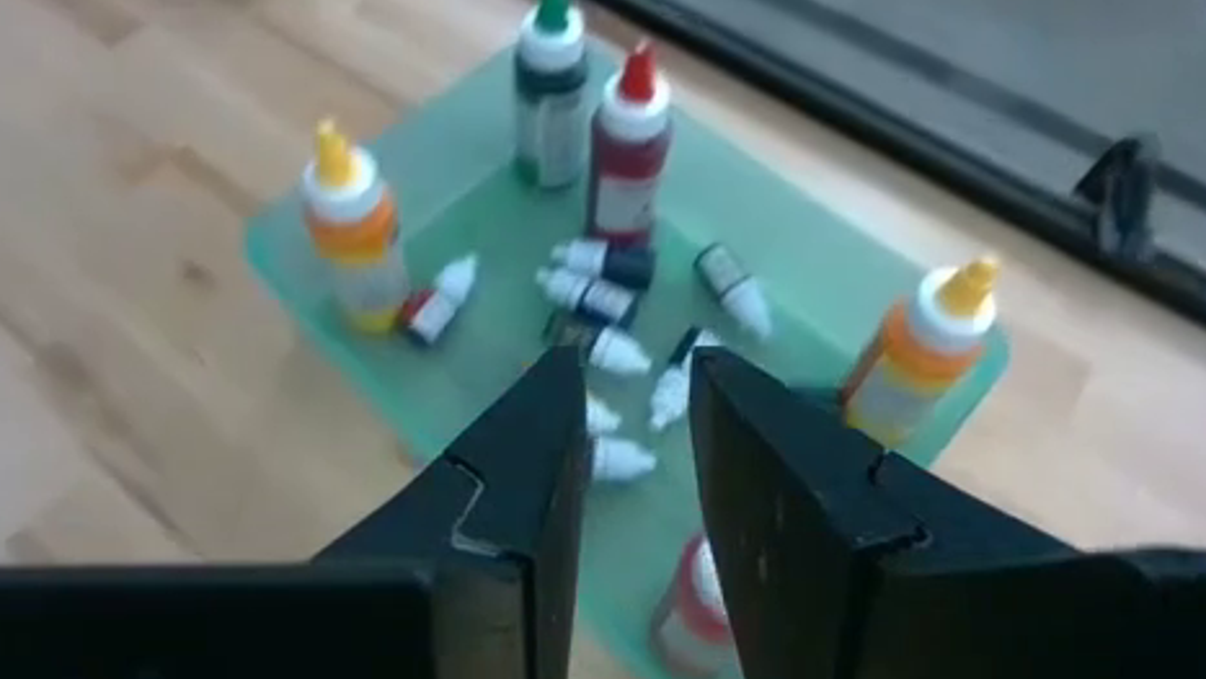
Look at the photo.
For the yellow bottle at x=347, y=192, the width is 3.2 centimeters.
